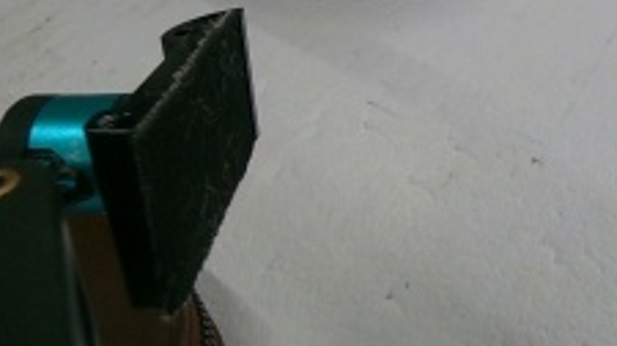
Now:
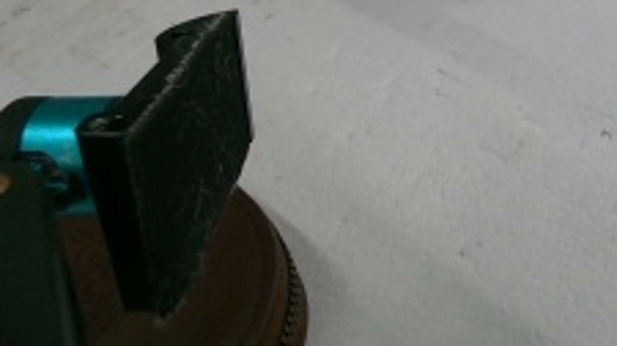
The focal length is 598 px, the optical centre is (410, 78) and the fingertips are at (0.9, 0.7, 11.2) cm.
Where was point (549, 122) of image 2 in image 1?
[479, 151]
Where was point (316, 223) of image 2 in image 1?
[239, 272]
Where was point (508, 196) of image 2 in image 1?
[436, 232]
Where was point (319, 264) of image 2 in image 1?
[241, 316]
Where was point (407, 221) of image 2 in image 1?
[333, 264]
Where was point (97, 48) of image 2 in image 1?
[13, 92]
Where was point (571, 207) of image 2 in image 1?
[501, 241]
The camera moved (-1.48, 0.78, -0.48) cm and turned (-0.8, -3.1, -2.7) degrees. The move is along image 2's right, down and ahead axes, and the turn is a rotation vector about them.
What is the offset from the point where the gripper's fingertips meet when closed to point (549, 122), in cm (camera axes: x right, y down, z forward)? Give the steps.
Match in image 1: (479, 151)
Lens distortion: small
Without the rotation = (479, 151) rotated by (0.8, 3.1, 2.7) degrees = (509, 147)
Shift in x = 509 − 549 = -40 px
Pixels from centre = 509 − 410 = 99 px
Depth = (focal length × move right − pixels from centre × move ahead) / shift = (598 × (-1.48) − 99 × (-0.48)) / (-40) = (-885.04 − (-47.52)) / (-40) = -837.52 / (-40) = 20.9 cm
Right of the camera = (x − centre x) × depth / focal length = (549 − 410) × 20.9 / 598 = 4.9 cm
Down from the camera = (y − centre y) × depth / focal length = (122 − 78) × 20.9 / 598 = 1.5 cm
From the fingertips = (right, down, depth) − fingertips = (4.9, 1.5, 20.9) − (0.9, 0.7, 11.2) = (4.0, 0.8, 9.7) cm
Would closing now pinch that exact spot? no
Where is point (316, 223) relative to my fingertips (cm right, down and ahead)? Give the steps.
Match in image 1: (239, 272)
Lens distortion: small
Without the rotation = (239, 272) rotated by (0.8, 3.1, 2.7) degrees = (266, 253)
Shift in x = 266 − 316 = -50 px
Pixels from centre = 266 − 410 = -144 px
Depth = (focal length × move right − pixels from centre × move ahead) / shift = (598 × (-1.48) − (-144) × (-0.48)) / (-50) = (-885.04 − 69.12) / (-50) = -954.16 / (-50) = 19.1 cm
Right of the camera = (x − centre x) × depth / focal length = (316 − 410) × 19.1 / 598 = -3.0 cm
Down from the camera = (y − centre y) × depth / focal length = (223 − 78) × 19.1 / 598 = 4.6 cm
From the fingertips = (right, down, depth) − fingertips = (-3.0, 4.6, 19.1) − (0.9, 0.7, 11.2) = (-3.9, 3.9, 7.9) cm
Would closing now pinch that exact spot? no
